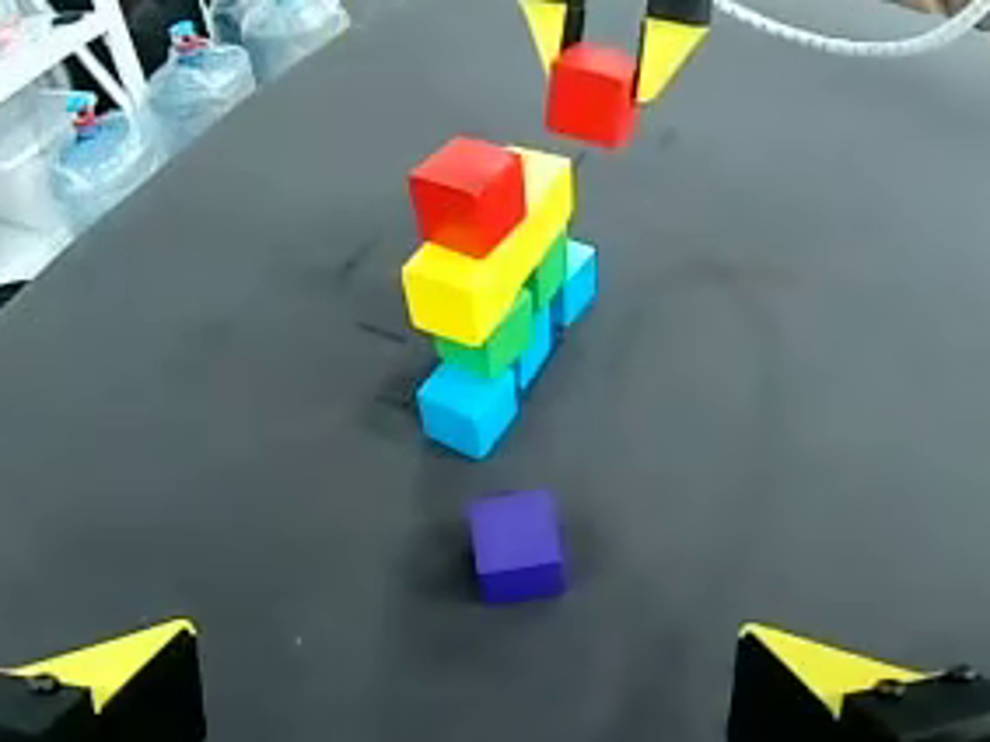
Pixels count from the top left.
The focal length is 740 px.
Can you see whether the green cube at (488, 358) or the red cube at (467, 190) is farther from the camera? the green cube
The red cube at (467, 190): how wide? 4.0 cm
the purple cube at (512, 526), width 3.1 cm
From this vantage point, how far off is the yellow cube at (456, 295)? 26.3 cm
